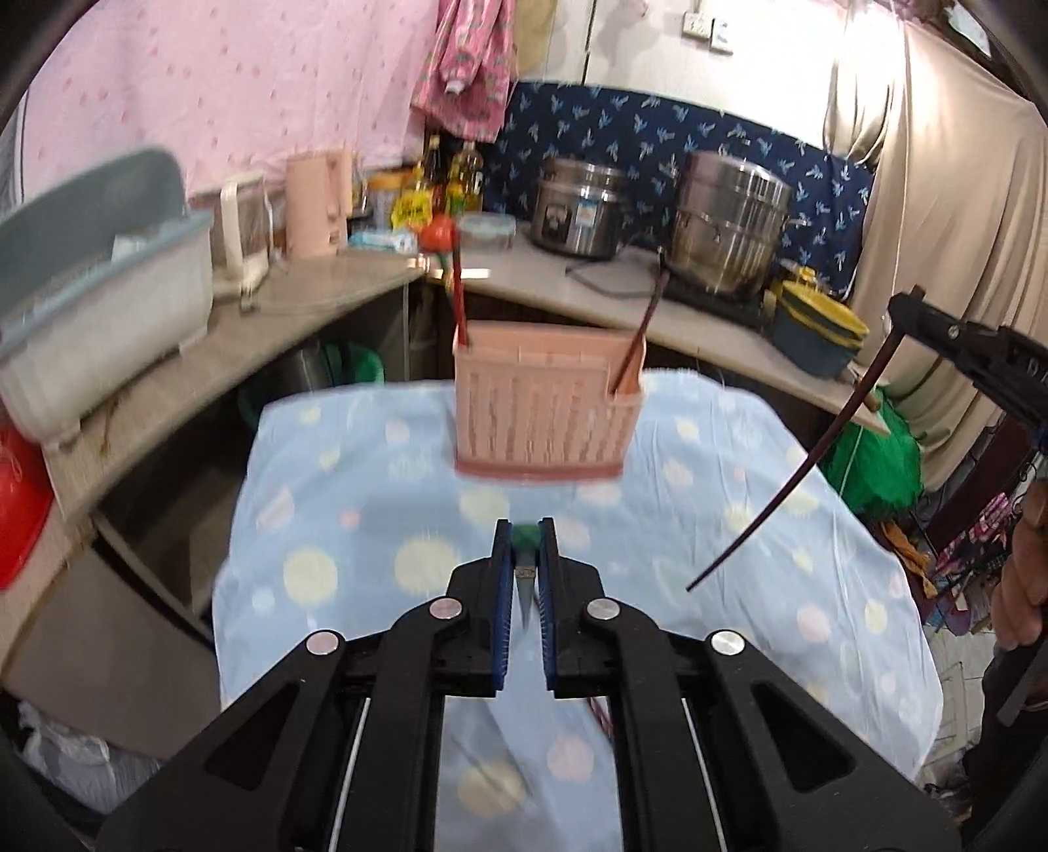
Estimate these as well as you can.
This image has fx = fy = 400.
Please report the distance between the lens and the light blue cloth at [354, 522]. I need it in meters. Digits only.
0.350
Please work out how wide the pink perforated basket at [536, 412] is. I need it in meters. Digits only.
0.180
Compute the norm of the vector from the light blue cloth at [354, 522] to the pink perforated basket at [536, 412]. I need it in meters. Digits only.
0.203
